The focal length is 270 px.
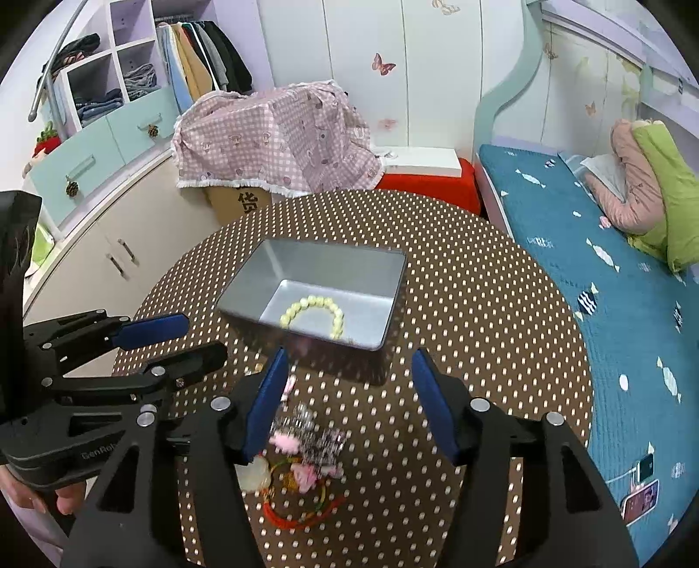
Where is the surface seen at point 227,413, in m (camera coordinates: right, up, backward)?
(-0.037, -0.039, -0.068)

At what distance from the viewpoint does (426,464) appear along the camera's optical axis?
16.3 cm

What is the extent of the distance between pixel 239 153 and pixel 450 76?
1.11 metres

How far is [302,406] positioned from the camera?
0.20 m

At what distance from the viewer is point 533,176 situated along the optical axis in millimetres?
978

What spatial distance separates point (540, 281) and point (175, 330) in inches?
14.27

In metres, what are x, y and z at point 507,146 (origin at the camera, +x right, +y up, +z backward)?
(0.898, 0.783, -1.188)

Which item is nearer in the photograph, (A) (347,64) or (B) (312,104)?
(B) (312,104)

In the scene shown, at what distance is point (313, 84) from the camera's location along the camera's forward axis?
3.252 feet

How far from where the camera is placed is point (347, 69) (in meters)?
1.11

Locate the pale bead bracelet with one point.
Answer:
(313, 311)

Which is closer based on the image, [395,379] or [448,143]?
[395,379]

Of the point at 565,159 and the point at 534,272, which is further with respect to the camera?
the point at 565,159

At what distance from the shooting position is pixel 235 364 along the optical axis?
24.3cm

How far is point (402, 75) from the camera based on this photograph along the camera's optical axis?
107.8 centimetres

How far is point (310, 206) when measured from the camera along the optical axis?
1.379 ft

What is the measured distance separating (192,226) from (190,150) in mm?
332

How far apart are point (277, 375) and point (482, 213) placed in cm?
139.9

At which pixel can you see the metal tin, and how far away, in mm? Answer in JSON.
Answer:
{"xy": [396, 306], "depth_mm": 190}
